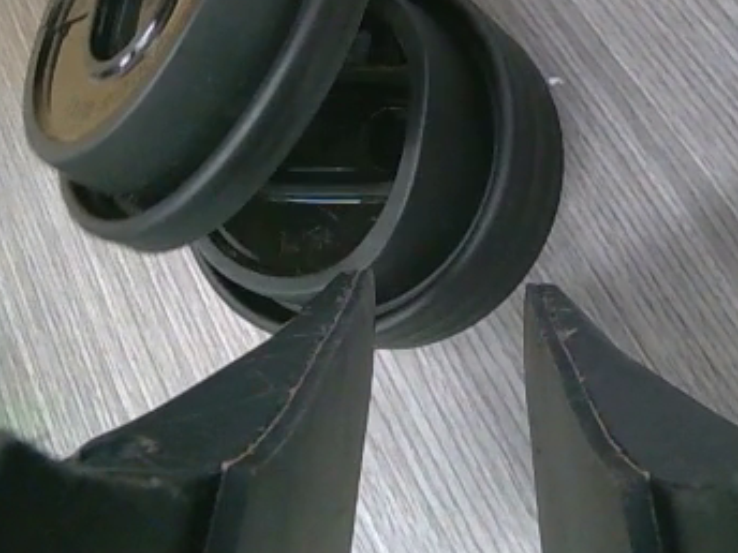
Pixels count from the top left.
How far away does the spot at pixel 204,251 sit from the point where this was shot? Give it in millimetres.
189 millimetres
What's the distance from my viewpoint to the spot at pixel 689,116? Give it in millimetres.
178 millimetres
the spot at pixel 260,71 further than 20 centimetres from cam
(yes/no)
No
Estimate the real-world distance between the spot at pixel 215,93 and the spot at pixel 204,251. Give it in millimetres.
63 millimetres
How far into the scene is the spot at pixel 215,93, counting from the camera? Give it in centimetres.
13.2 centimetres
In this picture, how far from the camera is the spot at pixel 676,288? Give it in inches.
7.0 inches
